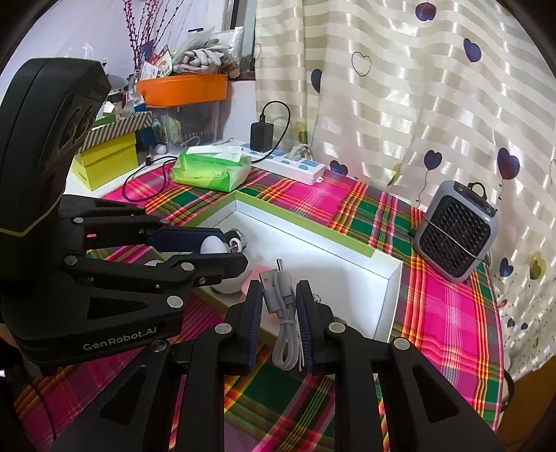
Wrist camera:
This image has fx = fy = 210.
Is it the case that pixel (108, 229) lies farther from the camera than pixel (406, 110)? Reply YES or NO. NO
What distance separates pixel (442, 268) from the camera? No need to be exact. around 25 cm
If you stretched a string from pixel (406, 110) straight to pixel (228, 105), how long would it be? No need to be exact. around 49 cm
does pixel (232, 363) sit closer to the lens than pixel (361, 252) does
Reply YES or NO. YES
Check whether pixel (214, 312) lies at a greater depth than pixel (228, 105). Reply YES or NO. NO
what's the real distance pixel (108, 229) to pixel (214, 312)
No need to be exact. around 13 cm
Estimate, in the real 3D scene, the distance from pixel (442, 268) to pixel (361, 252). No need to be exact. around 15 cm
